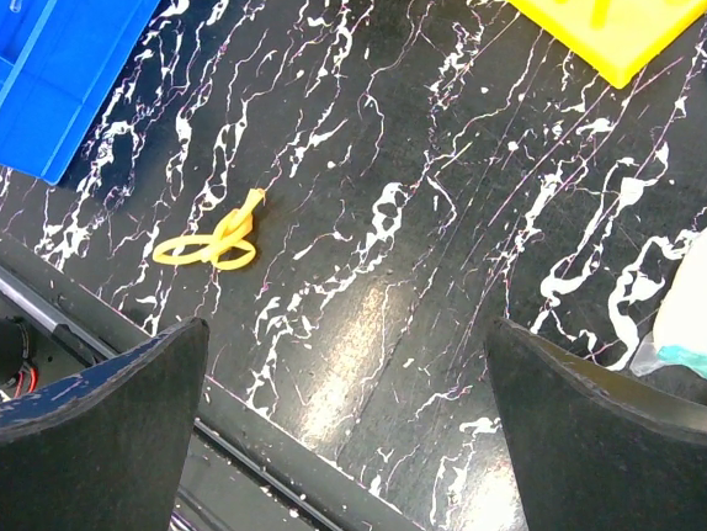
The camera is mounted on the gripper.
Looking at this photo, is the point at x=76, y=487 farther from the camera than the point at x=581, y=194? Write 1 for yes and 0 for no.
0
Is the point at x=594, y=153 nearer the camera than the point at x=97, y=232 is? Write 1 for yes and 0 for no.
1
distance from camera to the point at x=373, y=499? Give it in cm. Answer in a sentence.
The distance between the lens and the point at x=373, y=499 is 32.9 cm.
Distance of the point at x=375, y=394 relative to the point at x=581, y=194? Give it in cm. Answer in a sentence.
The direct distance between the point at x=581, y=194 and the point at x=375, y=394 works out to 19.3 cm.
